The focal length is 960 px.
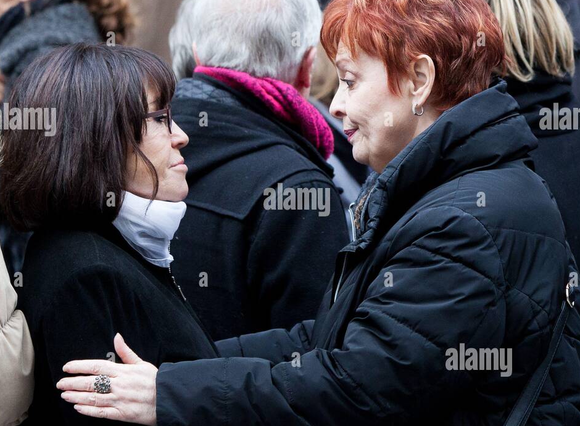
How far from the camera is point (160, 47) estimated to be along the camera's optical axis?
5031 mm

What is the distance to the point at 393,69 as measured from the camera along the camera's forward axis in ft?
7.14

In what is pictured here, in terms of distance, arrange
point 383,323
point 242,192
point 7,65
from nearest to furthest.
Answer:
point 383,323 → point 242,192 → point 7,65

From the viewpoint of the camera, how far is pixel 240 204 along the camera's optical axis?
2781mm

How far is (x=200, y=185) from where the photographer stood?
287cm

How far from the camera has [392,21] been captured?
2.15 m

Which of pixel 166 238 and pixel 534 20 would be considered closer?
pixel 166 238

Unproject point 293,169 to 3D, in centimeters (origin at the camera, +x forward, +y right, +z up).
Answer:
(282, 1, 13)

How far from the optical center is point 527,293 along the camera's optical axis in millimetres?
1943

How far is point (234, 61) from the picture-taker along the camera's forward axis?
9.94 ft

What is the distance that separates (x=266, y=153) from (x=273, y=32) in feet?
1.40

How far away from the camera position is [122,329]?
2.05 m

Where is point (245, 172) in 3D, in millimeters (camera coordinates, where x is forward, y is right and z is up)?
(2839, -130, 120)

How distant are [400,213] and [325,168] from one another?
0.90 m

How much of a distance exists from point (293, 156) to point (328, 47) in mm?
605

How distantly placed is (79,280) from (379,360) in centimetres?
64

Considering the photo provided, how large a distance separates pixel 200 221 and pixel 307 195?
324 millimetres

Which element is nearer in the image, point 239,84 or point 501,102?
point 501,102

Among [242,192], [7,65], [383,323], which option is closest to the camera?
[383,323]

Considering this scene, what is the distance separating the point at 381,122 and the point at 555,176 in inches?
35.0

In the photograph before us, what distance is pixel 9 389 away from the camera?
2.07 metres

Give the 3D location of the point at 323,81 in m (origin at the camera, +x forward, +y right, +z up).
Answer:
(4.23, 0.14, 0.58)
